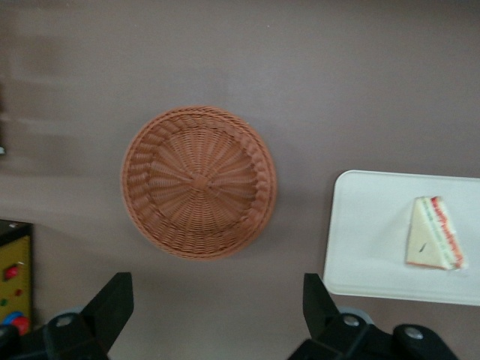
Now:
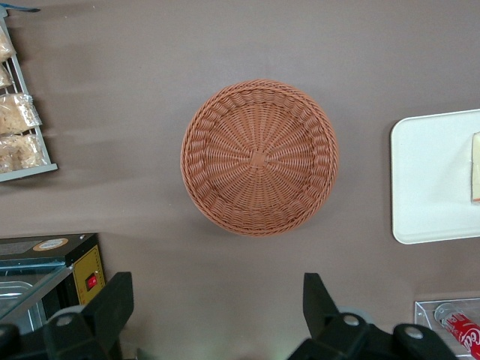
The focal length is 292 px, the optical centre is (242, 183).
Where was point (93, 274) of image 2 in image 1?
[15, 265]
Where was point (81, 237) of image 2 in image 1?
[12, 225]
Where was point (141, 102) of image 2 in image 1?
[98, 105]
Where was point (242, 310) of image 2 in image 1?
[163, 329]
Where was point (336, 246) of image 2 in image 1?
[266, 282]
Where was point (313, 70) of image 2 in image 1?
[269, 106]
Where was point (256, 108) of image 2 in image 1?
[206, 132]
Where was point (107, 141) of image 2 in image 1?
[58, 136]
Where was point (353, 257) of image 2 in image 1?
[281, 297]
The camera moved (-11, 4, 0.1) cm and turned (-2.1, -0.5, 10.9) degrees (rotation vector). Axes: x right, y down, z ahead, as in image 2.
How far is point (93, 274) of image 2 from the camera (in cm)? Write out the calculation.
In image 1: (15, 265)
Lens distortion: small
With the camera's turn undone = (15, 265) rotated by (2.1, 0.5, -10.9) degrees = (40, 293)
Shift in x = 40 - 93 = -53 px
Pixels from centre = 40 - 242 = -202 px
Depth = (focal length * move right - pixels from centre * move ahead) / shift = (292 * (-11) - (-202) * 0.1) / (-53) = (-3212 - (-20.2)) / (-53) = -3191.8 / (-53) = 60.2 cm
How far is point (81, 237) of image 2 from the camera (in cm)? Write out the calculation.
In image 1: (12, 225)
Lens distortion: small
With the camera's turn undone = (12, 225) rotated by (2.1, 0.5, -10.9) degrees = (29, 256)
Shift in x = 29 - 81 = -52 px
Pixels from centre = 29 - 242 = -213 px
Depth = (focal length * move right - pixels from centre * move ahead) / shift = (292 * (-11) - (-213) * 0.1) / (-52) = (-3212 - (-21.3)) / (-52) = -3190.7 / (-52) = 61.4 cm
